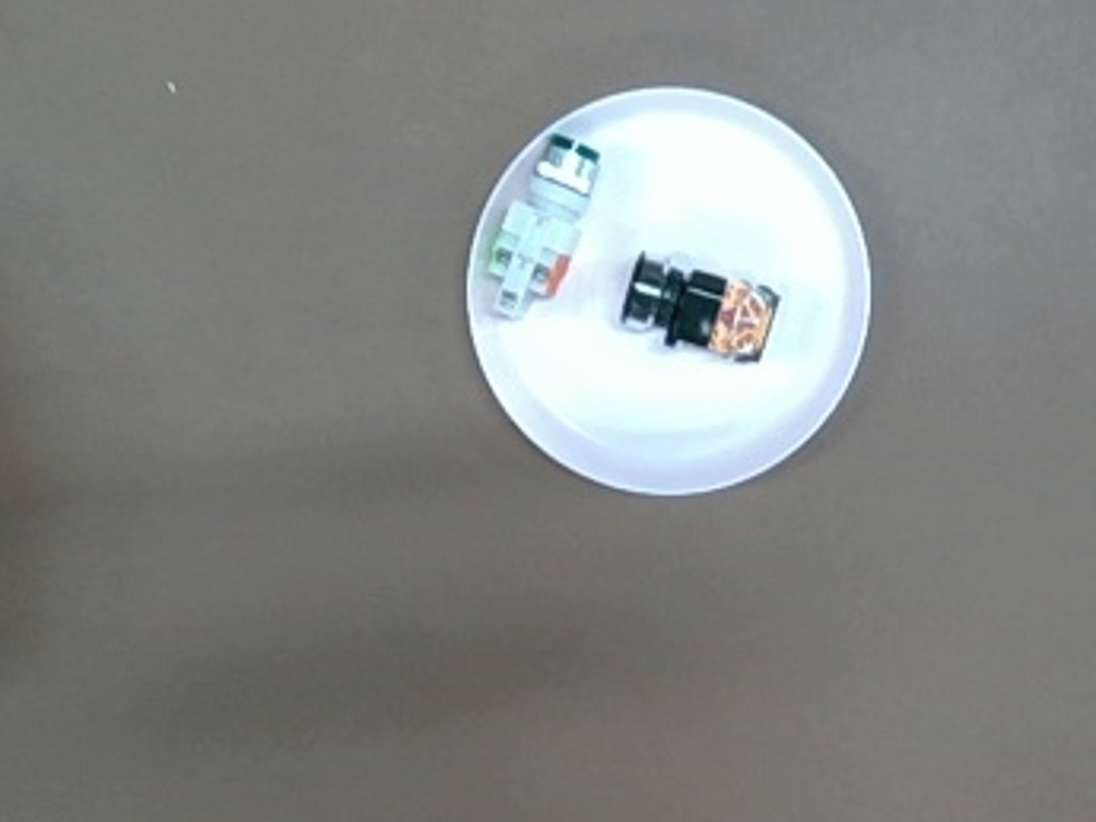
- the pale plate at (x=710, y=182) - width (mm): 185
